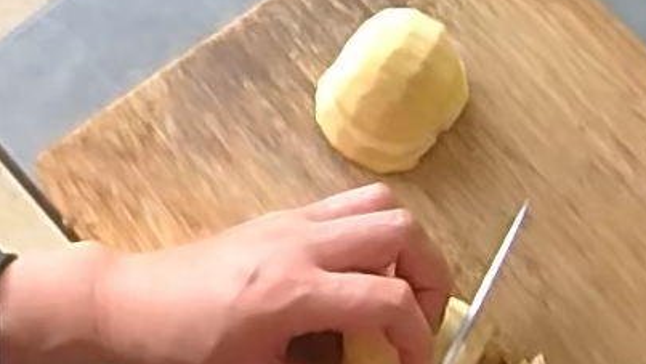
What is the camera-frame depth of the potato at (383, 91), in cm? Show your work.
Edge pixels: (447, 30), (338, 155)
Actual size parallel to the image plane ≈ 7.7 cm
Size in the image = √((447 − 338)² + (155 − 30)²) = 166 px
Focal length ≈ 910 px
Depth = focal length × actual size / size in the image = 910 × 7.7 / 166 = 42.2 cm
